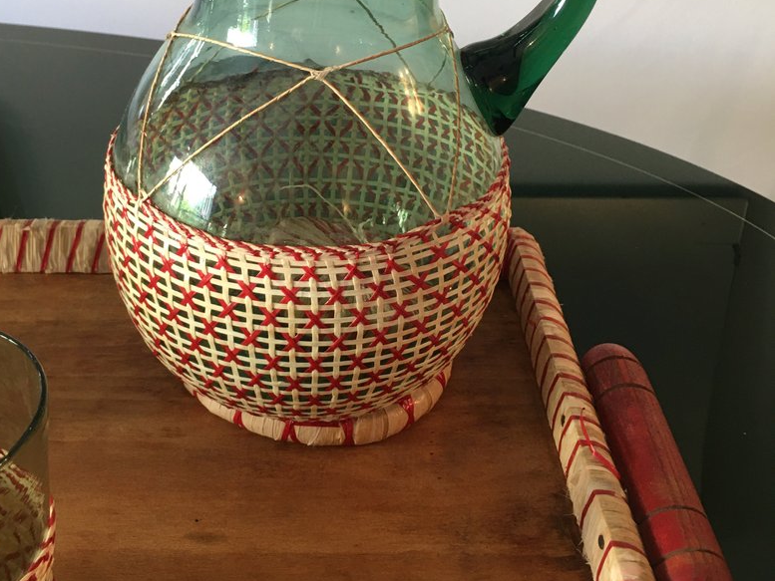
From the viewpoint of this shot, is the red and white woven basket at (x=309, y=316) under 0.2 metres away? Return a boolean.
false
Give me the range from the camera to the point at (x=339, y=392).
0.612 metres
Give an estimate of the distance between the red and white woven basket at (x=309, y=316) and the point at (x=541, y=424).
0.135 metres
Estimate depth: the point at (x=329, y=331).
0.590 metres
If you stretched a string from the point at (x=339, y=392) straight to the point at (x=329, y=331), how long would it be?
0.033 metres
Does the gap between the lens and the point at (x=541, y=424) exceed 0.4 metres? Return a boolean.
true
